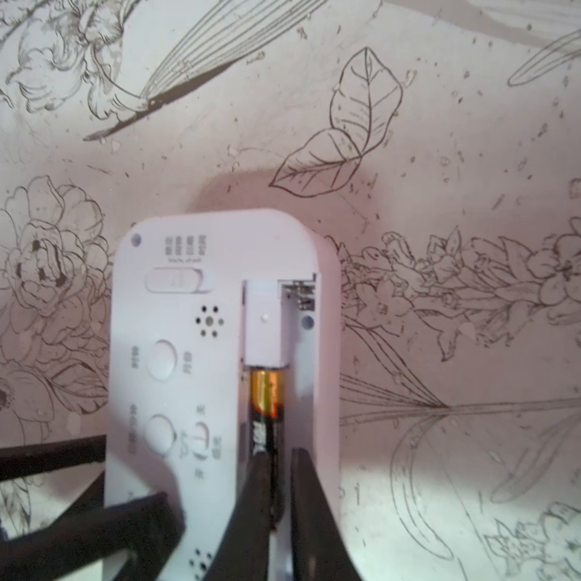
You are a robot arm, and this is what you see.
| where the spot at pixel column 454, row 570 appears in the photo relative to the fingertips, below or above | Below. |
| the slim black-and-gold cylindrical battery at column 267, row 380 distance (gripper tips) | 2.4 centimeters. |
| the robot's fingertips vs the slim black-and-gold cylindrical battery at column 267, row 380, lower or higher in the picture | Lower. |
